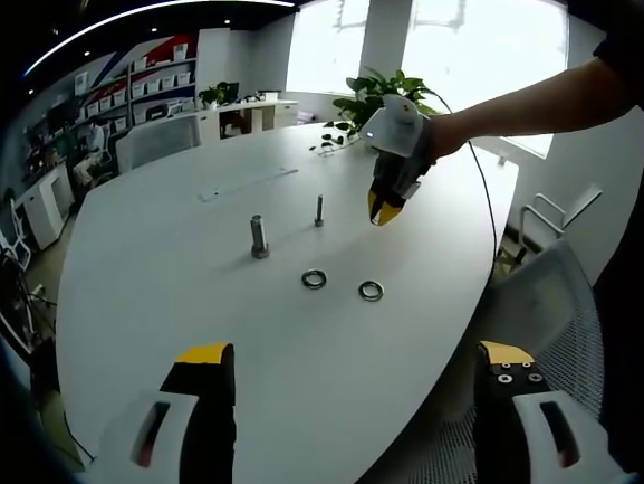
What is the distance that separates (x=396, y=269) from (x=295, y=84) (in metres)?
4.123

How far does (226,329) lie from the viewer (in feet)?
0.843

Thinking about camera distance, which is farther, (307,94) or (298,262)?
(307,94)

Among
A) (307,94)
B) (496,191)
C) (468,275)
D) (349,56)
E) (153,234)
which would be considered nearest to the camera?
(468,275)

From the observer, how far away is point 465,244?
41.6 cm

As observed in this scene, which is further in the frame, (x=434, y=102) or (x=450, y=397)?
(x=434, y=102)

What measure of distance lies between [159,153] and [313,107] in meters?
3.084

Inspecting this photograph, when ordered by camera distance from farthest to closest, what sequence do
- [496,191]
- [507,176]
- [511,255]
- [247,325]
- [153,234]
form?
[511,255] > [507,176] > [496,191] > [153,234] > [247,325]

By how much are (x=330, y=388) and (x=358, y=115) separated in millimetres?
857

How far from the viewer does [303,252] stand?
378mm

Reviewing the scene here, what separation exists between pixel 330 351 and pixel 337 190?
0.409 m

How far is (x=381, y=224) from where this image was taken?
1.164ft

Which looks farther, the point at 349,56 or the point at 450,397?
the point at 349,56

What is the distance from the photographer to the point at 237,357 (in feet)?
0.753

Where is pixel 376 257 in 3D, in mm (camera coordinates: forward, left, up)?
(375, -88, -25)

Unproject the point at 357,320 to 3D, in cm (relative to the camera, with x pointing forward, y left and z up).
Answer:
(27.8, -4.3, -9.6)

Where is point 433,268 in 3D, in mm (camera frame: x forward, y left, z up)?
(355, -182, -44)

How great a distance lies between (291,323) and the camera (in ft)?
0.892

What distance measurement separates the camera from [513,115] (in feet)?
0.662

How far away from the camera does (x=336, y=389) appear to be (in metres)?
0.207

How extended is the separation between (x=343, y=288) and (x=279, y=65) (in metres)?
4.574

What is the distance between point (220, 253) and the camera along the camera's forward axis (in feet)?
1.201

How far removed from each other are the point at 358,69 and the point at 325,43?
0.859m
